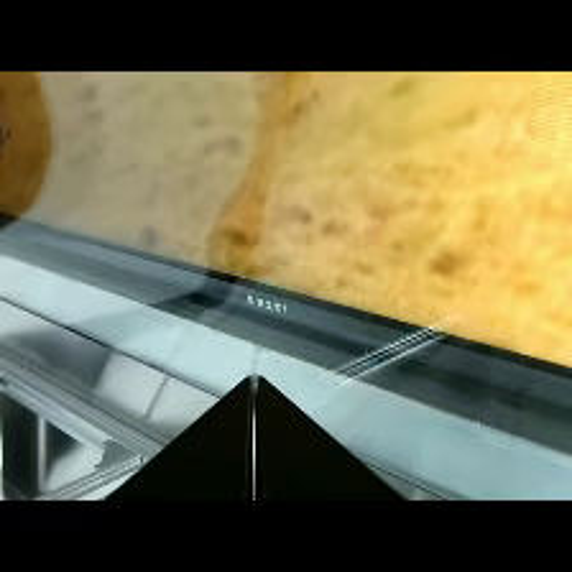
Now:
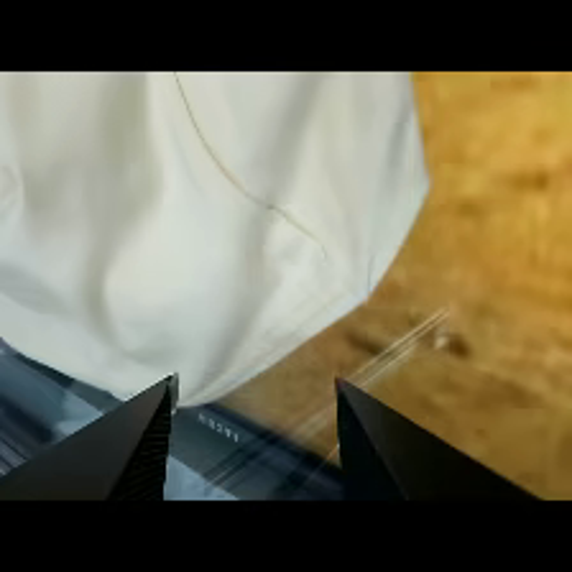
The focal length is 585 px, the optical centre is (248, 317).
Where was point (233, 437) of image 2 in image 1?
[282, 310]
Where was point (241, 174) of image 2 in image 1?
out of view
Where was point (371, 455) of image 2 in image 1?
on the gripper
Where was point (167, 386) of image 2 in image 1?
on the gripper
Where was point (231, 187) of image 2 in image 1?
out of view
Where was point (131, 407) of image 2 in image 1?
on the gripper
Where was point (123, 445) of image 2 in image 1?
on the gripper
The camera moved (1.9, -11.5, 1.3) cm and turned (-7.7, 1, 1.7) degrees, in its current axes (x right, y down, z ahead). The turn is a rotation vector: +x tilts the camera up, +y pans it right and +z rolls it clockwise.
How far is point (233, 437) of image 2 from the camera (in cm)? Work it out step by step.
Match in image 1: (282, 310)
Lens distortion: small
Corrected for the turn = (282, 310) rotated by (7.7, -1, -1.7) degrees = (271, 230)
Disparity in y = 230 - 437 = -207 px
Pixels from centre = 230 - 317 = -87 px
Depth = (focal length * move down - pixels from centre * move ahead) / disparity = (585 * (-11.5) - (-87) * 1.3) / (-207) = (-6727.5 - (-113.1)) / (-207) = -6614.4 / (-207) = 32.0 cm
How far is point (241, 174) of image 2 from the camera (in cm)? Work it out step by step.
Match in image 1: out of view, so can't triangulate
Depth by eye: about 19.7 cm
